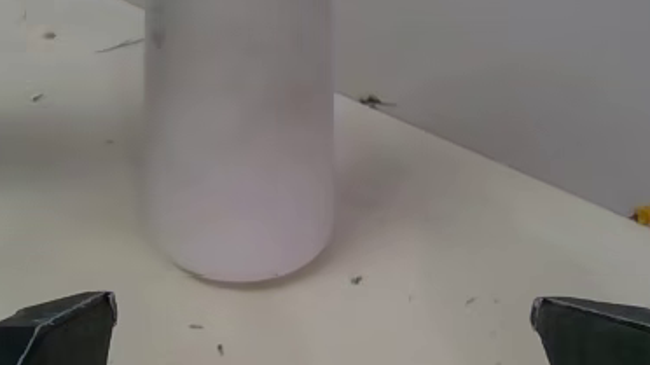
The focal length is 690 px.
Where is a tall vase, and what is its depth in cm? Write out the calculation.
Pixel: (236, 159)
Endpoints: (147, 77), (331, 77)
Span in pixels = 331 − 147 = 184 px
True span ≈ 6.4 cm
Depth = focal length × true span / span in pixels = 690 × 6.4 / 184 = 24.0 cm
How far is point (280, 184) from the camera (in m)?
0.25
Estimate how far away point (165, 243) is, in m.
0.28
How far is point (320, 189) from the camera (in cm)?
27.0
